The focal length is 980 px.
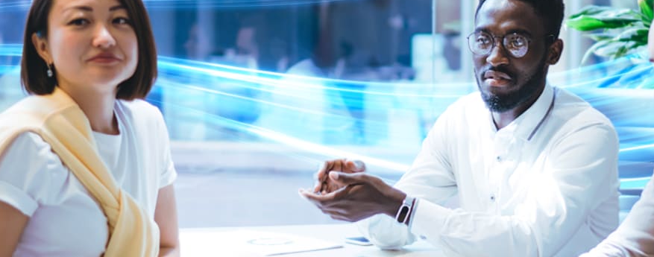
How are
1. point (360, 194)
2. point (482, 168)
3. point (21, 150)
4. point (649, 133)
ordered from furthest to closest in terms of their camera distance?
point (649, 133)
point (482, 168)
point (360, 194)
point (21, 150)

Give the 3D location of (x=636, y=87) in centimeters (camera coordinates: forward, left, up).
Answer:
(455, -146, 19)

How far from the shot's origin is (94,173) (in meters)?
2.11

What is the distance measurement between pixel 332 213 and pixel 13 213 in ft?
2.70

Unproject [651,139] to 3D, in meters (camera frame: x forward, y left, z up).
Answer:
(4.48, -1.51, -0.05)

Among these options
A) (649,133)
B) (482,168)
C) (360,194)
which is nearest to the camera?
(360,194)

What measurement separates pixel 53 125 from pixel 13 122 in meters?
0.08

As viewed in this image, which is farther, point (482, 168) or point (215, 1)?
point (215, 1)

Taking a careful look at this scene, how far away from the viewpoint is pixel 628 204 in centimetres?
281

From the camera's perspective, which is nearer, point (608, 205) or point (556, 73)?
point (608, 205)

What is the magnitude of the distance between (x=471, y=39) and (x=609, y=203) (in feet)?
2.15

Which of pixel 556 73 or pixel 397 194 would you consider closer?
pixel 397 194

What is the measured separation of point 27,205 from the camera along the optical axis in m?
2.00

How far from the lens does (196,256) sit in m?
2.52

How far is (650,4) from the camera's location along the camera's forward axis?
3.51m

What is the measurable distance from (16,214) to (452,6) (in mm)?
3271

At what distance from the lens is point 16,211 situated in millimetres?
1995

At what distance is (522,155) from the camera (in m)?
2.84

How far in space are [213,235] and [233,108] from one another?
230 centimetres

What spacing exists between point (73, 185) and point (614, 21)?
2.30 metres

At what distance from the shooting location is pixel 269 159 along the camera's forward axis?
519 centimetres

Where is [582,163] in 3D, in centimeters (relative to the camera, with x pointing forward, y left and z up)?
(261, -69, -9)

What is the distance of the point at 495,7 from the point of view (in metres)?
2.91
